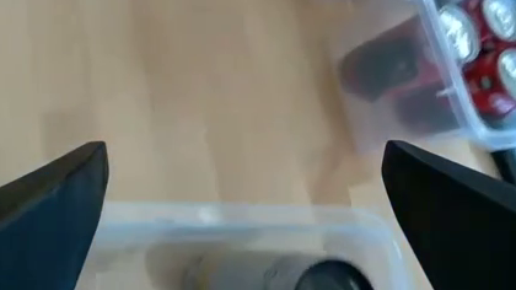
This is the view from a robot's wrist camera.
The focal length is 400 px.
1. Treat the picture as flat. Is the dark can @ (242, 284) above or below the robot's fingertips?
Below.
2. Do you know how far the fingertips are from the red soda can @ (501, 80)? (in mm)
Approximately 371mm.
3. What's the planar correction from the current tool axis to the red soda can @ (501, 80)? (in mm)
Right: 260mm and down: 58mm.
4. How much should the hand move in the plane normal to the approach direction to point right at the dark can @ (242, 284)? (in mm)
Right: 7mm and down: 141mm.
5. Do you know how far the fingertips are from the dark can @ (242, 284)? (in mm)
Approximately 171mm.
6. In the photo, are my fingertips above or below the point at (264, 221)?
Above.
